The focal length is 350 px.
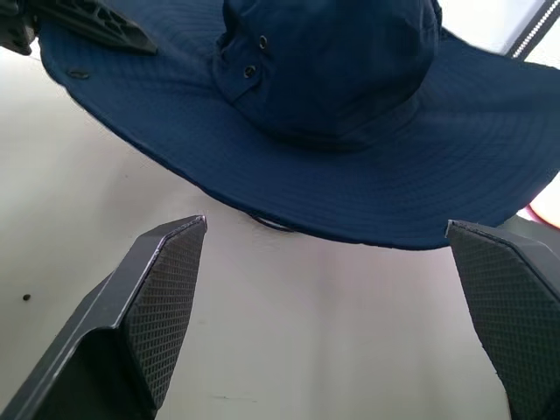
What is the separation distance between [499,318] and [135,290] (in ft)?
0.257

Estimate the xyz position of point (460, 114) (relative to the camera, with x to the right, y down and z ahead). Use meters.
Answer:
(0.119, -0.061, 0.220)

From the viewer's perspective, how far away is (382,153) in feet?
0.675

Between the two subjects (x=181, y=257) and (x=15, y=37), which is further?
(x=15, y=37)

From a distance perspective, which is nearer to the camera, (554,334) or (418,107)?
(554,334)

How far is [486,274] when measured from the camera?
8.3 centimetres

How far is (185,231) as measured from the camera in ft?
0.281

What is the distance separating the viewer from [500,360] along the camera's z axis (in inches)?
3.02

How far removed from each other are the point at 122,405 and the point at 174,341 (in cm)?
1.6

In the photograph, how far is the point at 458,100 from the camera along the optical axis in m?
0.230

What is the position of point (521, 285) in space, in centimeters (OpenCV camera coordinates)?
(5.0, 1.6, 7.0)

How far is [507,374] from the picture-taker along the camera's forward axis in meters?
0.074

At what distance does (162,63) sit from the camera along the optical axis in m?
0.215

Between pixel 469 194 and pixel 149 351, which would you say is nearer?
pixel 149 351

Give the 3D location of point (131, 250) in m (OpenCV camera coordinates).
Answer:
(-0.031, 0.009, 0.074)

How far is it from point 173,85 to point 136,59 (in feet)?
0.089

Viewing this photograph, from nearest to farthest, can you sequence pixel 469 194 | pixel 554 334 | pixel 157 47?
pixel 554 334
pixel 469 194
pixel 157 47

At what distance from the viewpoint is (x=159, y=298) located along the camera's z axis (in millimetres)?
70

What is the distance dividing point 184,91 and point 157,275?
0.548ft

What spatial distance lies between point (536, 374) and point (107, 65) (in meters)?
0.227

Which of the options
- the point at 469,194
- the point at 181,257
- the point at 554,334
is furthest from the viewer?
the point at 469,194

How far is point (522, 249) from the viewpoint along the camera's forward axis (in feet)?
0.239

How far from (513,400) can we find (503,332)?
14mm
